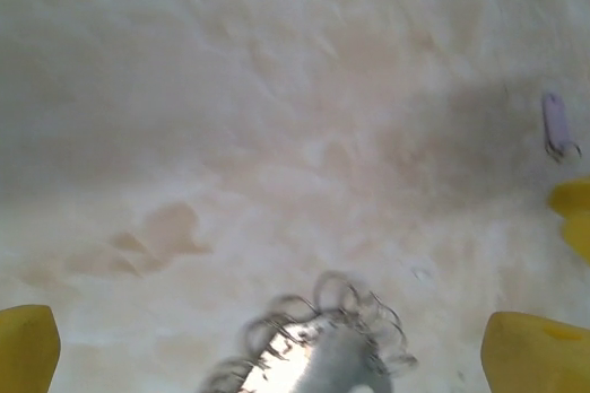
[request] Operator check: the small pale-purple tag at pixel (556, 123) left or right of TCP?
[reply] Right.
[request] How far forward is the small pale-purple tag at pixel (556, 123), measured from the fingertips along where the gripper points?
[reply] 269 millimeters.
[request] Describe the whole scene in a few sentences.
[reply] A pale, mottled beige and cream surface fills most of the view, with yellow gripper fingers at the lower left and lower right edges. At the bottom is a shiny metallic object surrounded by thin wire-like rings or curls. A small pale-purple tag with a metal ring lies at the upper right, near another yellow object at the right edge.
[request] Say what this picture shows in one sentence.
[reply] It shows a marbled beige surface seen between yellow gripper fingers, with a shiny metallic object edged by wire-like loops at the bottom and a small pale-purple tag at the upper right.
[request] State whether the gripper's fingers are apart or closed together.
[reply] The gripper's fingers are apart.
